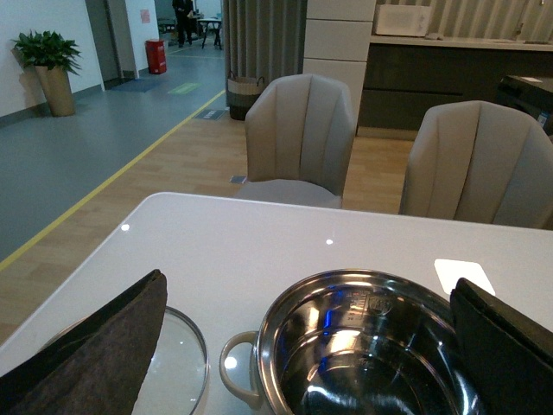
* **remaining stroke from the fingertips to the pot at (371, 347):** 20.7cm
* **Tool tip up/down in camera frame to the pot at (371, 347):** down
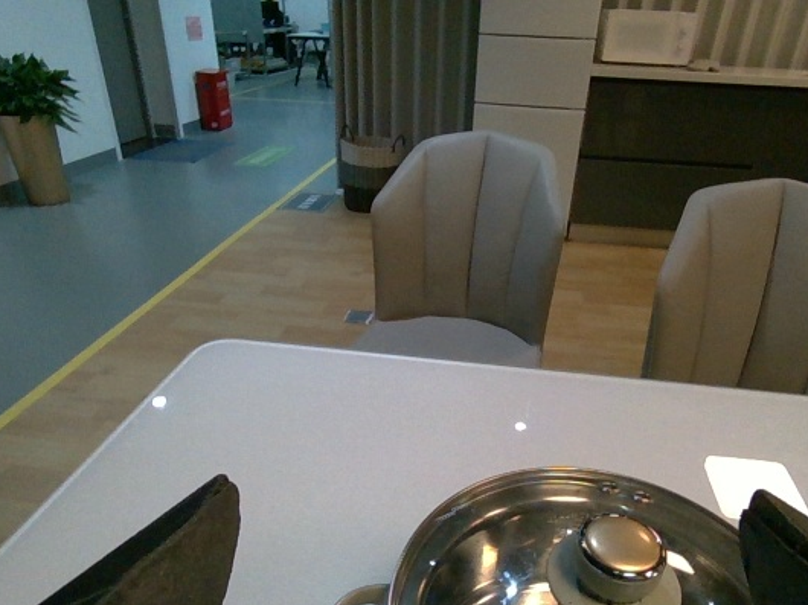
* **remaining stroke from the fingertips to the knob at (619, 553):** 14.0cm
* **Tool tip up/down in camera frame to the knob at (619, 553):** down
